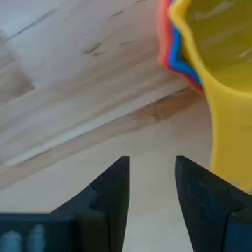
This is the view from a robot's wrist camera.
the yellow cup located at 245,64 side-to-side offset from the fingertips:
Right 6.0cm
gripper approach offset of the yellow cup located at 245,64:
5.1cm
